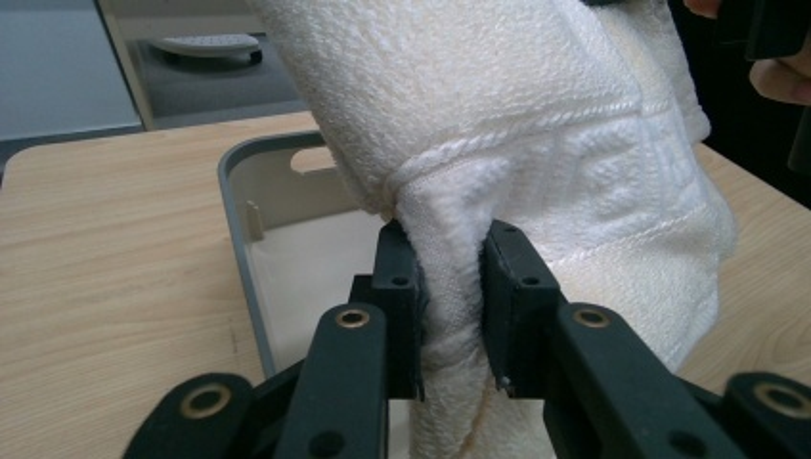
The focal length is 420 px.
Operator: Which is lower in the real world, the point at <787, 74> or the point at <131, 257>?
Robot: the point at <131, 257>
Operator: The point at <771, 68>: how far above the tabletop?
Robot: roughly 212 millimeters
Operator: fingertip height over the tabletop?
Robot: roughly 186 millimeters
